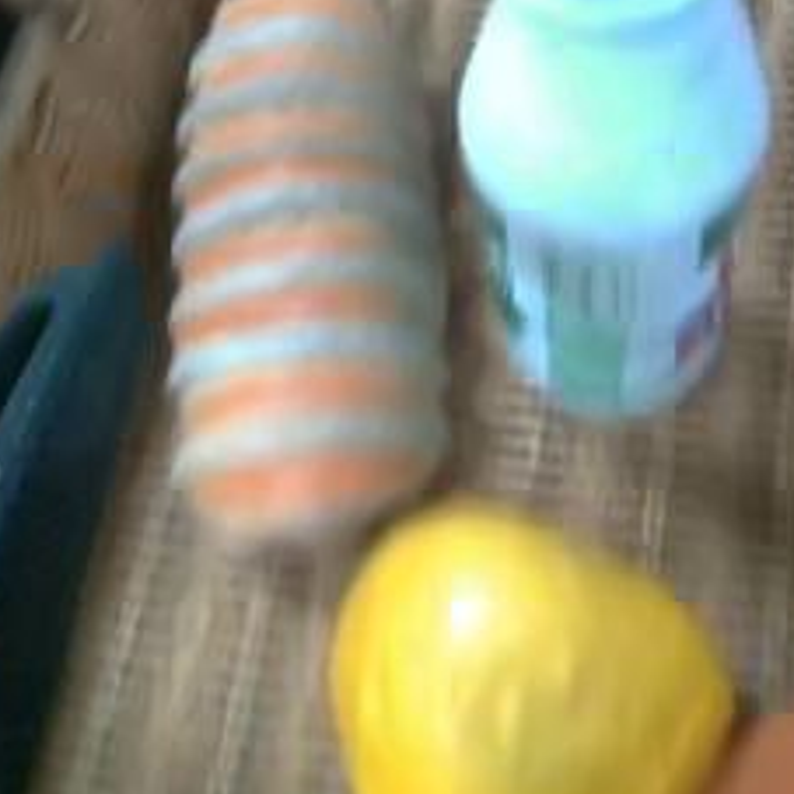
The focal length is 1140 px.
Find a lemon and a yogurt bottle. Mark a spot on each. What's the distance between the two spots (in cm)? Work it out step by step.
Lemon: pixel (533, 683), depth ~ 18.3 cm
Yogurt bottle: pixel (617, 85), depth ~ 15.7 cm
Gap across the image ~ 9.1 cm
Depth gap = 18.3 - 15.7 = 2.6 cm
Distance = sqrt(gap across the image**2 + depth gap**2) = sqrt(9.1**2 + 2.6**2) = 9.5 cm
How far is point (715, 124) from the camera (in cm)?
16.8
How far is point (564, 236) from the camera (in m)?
0.183
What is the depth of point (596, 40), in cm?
15.0
